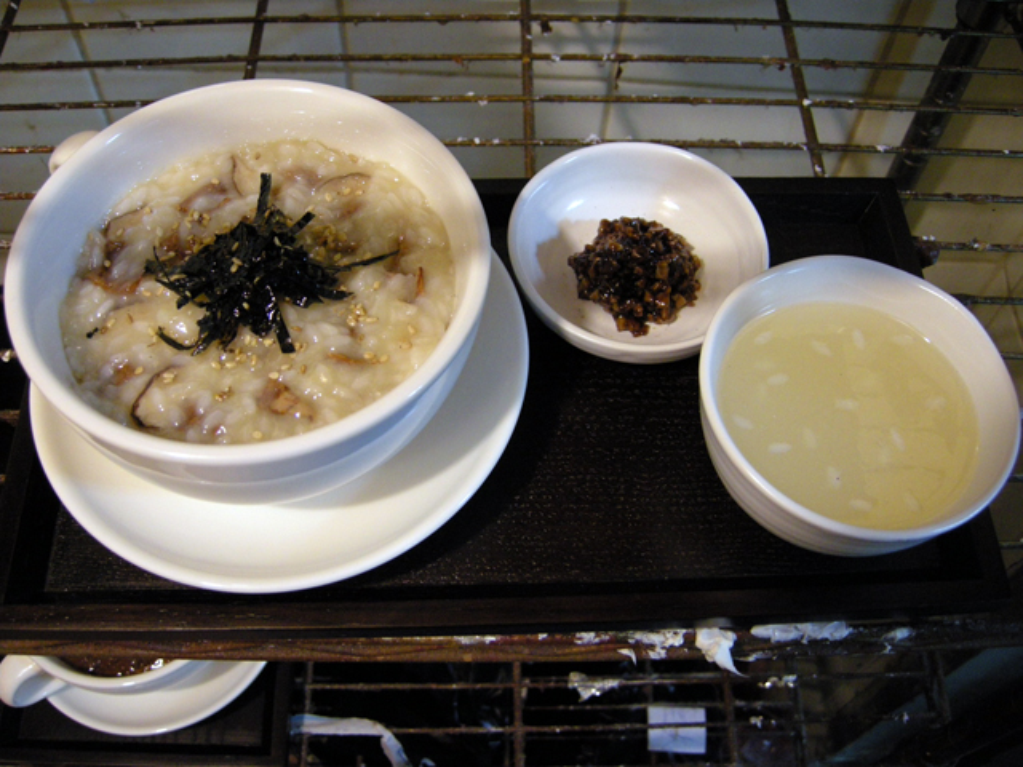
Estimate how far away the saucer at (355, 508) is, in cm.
37.5
